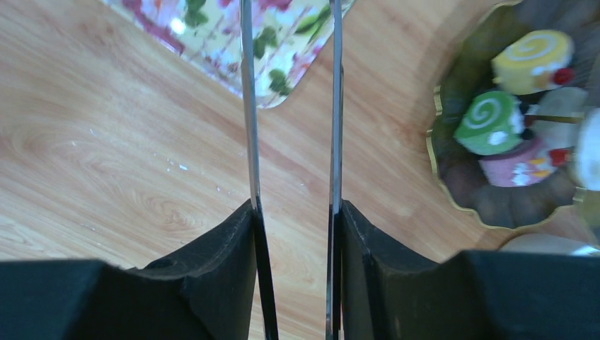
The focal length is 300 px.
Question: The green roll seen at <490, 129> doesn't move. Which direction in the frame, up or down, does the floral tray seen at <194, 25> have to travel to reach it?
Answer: down

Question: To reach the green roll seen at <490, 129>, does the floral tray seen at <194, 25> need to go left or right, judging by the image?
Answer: right

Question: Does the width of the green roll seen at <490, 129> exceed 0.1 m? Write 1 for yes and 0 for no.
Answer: 0

